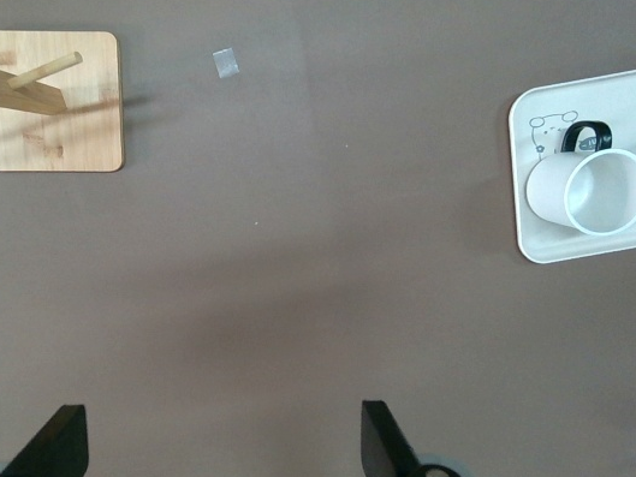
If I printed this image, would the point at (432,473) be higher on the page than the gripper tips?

no

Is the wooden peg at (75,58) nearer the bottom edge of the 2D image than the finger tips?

no

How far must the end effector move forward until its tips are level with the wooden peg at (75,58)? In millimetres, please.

around 244 mm

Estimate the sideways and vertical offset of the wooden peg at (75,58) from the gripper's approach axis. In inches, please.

5.6 in left, 7.6 in up

